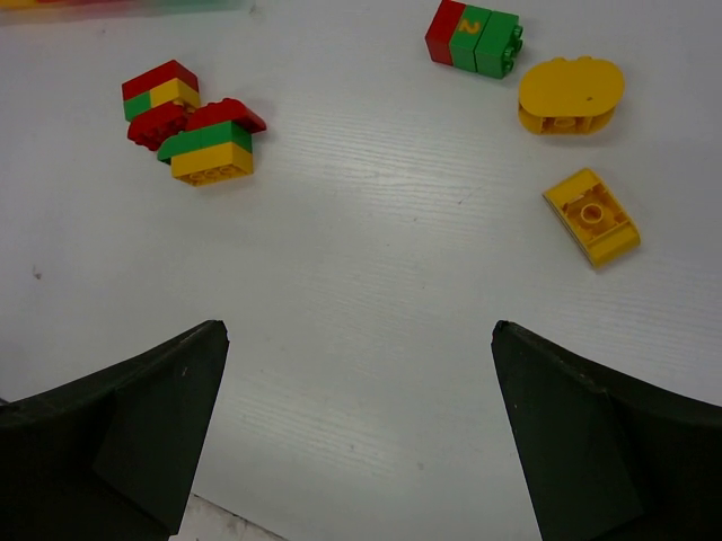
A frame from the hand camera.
### Measure the yellow brick at column 214, row 163 for me, longest side. (Unit: millimetres)
71 millimeters

### Which is closer to the camera if you compare the yellow brick at column 214, row 163 and the green brick at column 500, row 44?
the green brick

